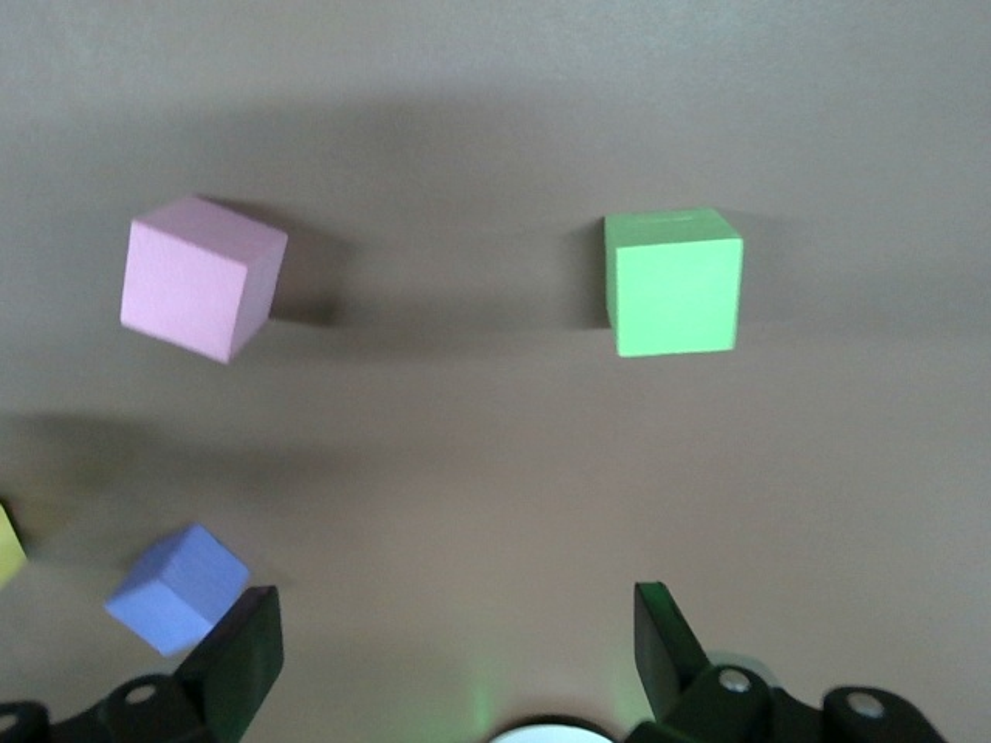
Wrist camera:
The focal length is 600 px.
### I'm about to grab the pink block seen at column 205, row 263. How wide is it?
7.9 centimeters

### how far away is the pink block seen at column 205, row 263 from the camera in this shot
30.0 centimeters

